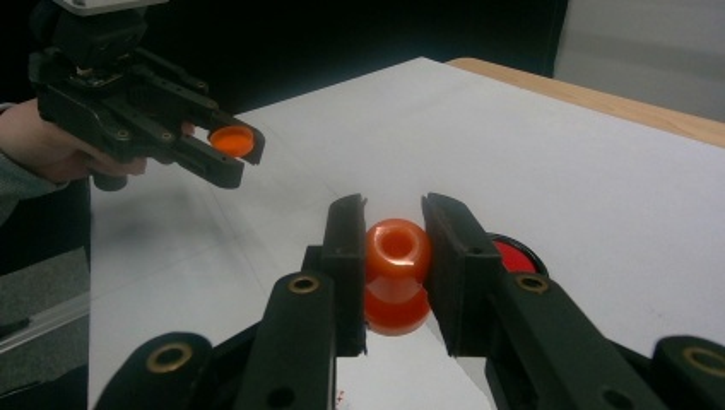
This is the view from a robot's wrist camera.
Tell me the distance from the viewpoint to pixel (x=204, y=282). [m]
approx. 0.263 meters
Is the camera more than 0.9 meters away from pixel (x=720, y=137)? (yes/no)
no
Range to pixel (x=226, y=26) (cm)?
approx. 62.8 centimeters
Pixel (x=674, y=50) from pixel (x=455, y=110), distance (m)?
approx. 1.336 meters
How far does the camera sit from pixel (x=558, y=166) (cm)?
approx. 32.5 centimeters
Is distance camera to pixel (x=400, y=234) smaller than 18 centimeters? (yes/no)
yes
